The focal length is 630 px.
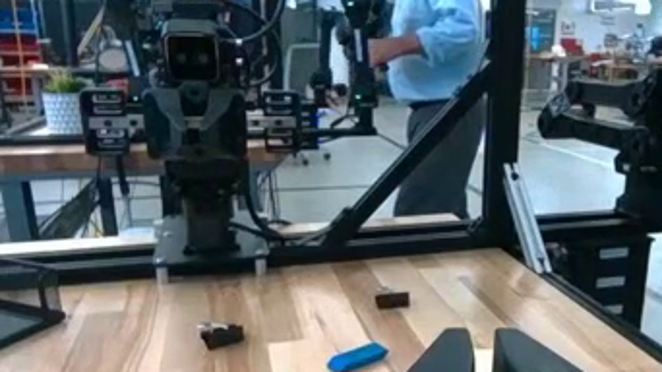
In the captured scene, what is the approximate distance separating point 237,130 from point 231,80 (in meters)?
0.053

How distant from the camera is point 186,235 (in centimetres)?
75.7

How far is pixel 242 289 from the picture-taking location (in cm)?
68.9

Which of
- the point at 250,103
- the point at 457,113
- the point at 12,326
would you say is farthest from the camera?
the point at 457,113

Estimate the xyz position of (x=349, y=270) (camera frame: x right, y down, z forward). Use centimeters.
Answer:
(2.3, 9.9, 73.8)

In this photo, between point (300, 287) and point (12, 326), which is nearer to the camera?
point (12, 326)

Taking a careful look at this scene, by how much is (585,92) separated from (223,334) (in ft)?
2.205

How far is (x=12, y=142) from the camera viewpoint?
1777 mm

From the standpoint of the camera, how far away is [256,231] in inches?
30.43

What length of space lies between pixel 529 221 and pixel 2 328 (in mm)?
559

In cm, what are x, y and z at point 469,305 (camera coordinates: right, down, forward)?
(14.2, 12.2, 62.4)

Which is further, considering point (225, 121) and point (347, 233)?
point (347, 233)

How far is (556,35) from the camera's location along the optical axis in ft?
15.434

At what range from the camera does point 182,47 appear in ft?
2.102

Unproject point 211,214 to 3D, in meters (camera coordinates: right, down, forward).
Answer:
(-0.132, 0.034, 0.745)

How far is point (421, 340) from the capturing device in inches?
21.67

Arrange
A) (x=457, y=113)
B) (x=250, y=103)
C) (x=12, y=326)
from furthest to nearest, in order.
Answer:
(x=457, y=113) → (x=250, y=103) → (x=12, y=326)

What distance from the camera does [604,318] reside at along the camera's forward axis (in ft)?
1.865

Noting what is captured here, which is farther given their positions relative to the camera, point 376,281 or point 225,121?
point 376,281

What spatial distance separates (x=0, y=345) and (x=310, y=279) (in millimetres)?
295

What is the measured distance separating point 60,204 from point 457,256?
1.691 meters

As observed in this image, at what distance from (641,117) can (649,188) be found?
0.339ft

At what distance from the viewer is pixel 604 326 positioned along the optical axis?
1.817ft
